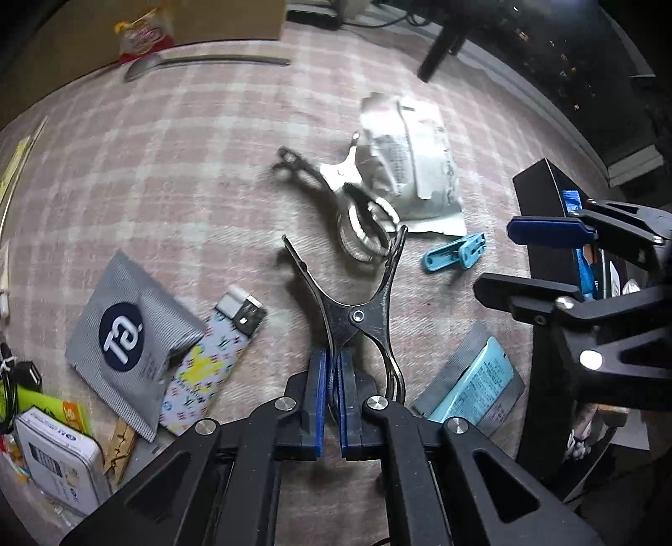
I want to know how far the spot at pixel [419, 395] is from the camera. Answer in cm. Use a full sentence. Looking through the camera, the spot at pixel [419, 395] is about 13.1 cm away.
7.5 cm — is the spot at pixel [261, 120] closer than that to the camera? no
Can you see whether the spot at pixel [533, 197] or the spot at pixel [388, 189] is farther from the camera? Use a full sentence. In this photo, of the spot at pixel [533, 197] and the spot at pixel [388, 189], the more distant one is the spot at pixel [533, 197].
